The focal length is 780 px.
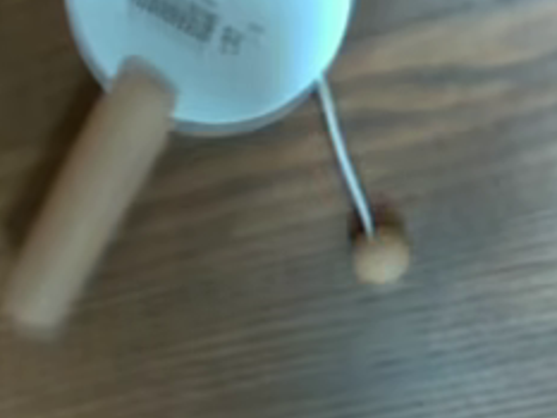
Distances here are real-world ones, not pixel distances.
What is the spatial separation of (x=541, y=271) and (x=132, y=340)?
0.093 m

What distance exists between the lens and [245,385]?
183mm

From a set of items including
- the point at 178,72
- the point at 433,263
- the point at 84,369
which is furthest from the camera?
the point at 84,369

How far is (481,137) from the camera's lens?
0.153m

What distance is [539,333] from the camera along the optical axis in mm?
169

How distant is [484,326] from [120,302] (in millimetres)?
82

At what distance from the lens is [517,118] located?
150 millimetres

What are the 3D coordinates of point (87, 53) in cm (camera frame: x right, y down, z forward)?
(-3.5, -2.8, 14.2)

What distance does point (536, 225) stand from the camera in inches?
6.25

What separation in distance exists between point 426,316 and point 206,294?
4.9 centimetres

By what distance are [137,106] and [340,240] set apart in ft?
0.167

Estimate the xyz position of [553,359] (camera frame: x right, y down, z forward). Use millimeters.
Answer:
(61, 34, 172)

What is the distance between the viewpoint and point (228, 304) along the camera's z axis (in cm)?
17.4

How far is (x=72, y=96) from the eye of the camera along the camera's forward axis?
157 millimetres

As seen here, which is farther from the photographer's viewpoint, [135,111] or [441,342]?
[441,342]

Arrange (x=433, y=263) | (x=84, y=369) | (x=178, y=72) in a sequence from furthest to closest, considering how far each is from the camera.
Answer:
(x=84, y=369)
(x=433, y=263)
(x=178, y=72)

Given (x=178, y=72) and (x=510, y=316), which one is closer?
(x=178, y=72)

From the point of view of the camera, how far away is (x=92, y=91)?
0.513ft

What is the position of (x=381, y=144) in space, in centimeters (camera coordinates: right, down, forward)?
(2.0, -1.3, 15.5)

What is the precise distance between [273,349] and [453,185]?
56mm

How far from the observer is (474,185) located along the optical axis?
6.17 inches

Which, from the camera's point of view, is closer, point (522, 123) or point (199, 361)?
point (522, 123)

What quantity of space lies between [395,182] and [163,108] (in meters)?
0.049
